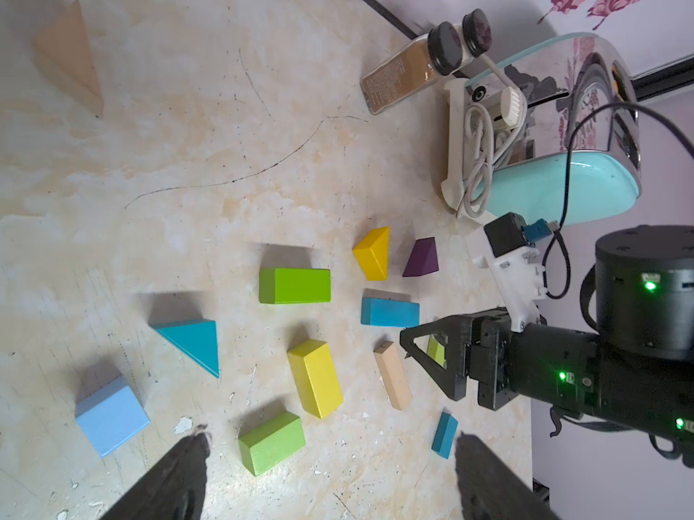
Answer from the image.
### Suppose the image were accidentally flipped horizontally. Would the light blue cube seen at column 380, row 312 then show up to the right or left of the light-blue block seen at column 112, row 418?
Left.

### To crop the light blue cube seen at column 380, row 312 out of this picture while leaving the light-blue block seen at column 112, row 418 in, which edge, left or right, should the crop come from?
Right.

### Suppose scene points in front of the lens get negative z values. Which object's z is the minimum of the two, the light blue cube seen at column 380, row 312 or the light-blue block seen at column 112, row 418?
The light blue cube.

